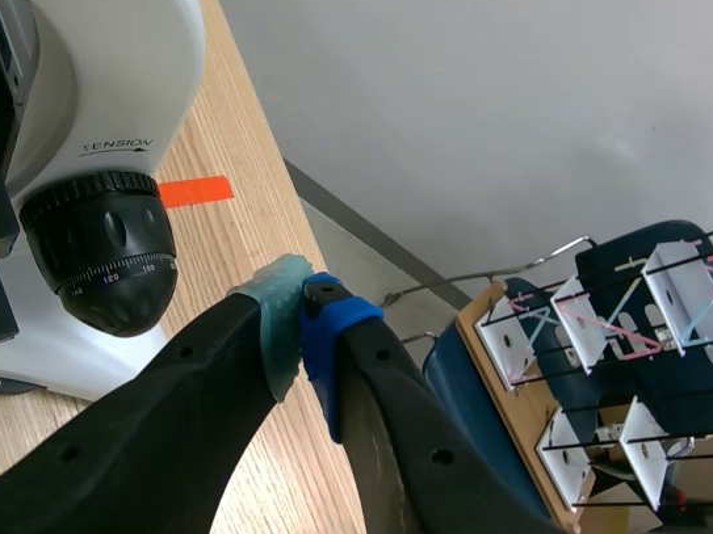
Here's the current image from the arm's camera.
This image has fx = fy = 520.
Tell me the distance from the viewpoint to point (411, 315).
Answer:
That's 63.4 inches.
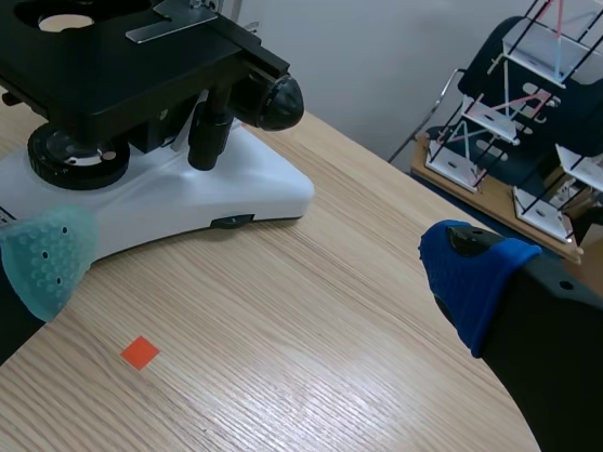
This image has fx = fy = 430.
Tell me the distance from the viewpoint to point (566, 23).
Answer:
That's 38.1 inches.
